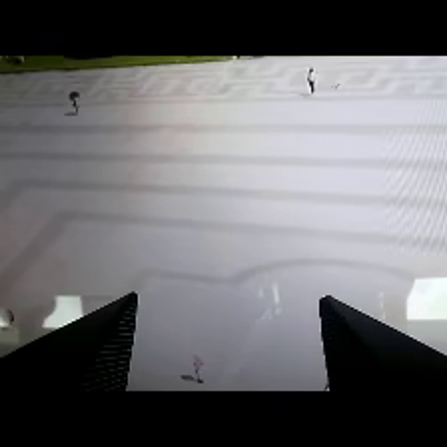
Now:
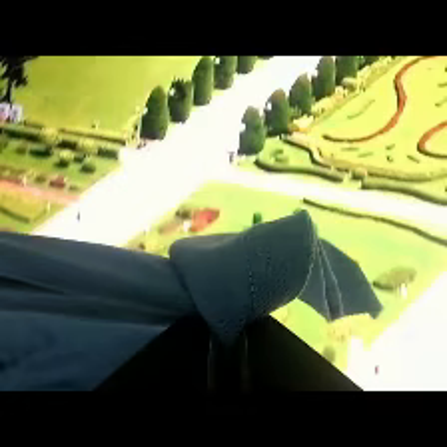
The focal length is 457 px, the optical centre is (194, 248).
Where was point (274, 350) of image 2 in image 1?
on the gripper
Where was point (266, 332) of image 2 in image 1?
on the gripper
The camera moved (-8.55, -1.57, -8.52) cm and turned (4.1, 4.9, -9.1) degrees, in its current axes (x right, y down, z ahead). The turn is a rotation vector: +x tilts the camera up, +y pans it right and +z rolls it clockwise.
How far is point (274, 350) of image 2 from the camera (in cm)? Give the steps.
Same point in image 1: it moves with the camera, so can't triangulate
Depth ≈ 12.4 cm
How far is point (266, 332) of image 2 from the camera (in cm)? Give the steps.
Same point in image 1: it moves with the camera, so can't triangulate
Depth ≈ 13.7 cm
